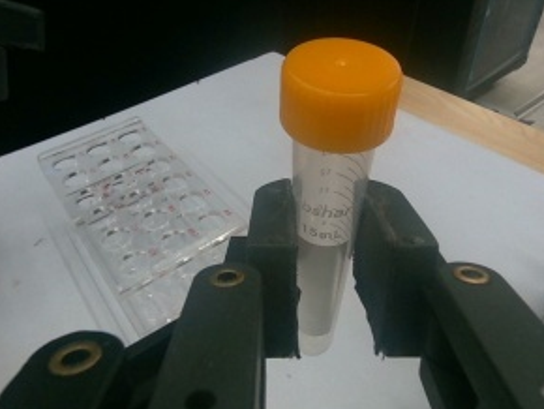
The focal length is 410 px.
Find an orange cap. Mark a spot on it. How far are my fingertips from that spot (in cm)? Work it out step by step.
Where the fingertips would meet: pixel (328, 243), depth ≈ 11.2 cm
Orange cap: pixel (342, 74), depth ≈ 5.9 cm
Forward = object depth - fingertip depth = 5.9 - 11.2 = -5.3 cm
Right of the fingertips ≈ -0.2 cm
Down from the fingertips ≈ -2.8 cm
Distance = √(forward² + right² + down²) = √((-5.3)² + (-0.2)² + (-2.8)²) = 6.0 cm
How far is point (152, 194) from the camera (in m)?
0.256
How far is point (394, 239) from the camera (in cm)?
7.7
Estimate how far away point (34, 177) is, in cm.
38.5
